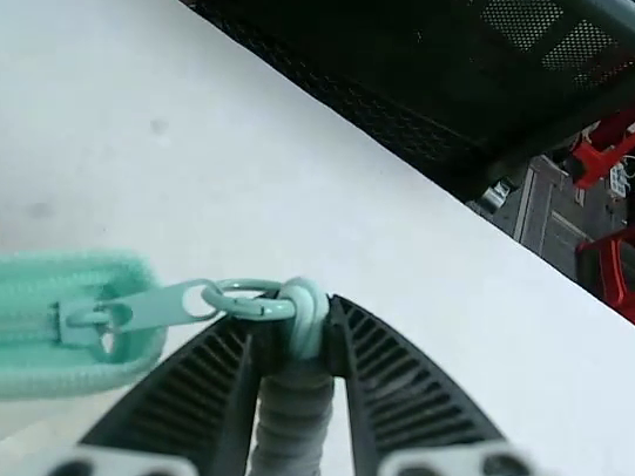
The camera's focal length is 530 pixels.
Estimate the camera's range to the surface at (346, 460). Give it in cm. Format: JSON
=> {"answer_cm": 33.2}
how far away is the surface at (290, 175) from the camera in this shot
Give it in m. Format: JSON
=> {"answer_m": 0.401}
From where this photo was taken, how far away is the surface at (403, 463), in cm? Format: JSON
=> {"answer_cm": 7.9}
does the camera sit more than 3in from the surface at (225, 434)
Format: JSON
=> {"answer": true}
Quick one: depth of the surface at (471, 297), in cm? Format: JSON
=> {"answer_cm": 42.6}
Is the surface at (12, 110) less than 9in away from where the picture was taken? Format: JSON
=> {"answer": false}
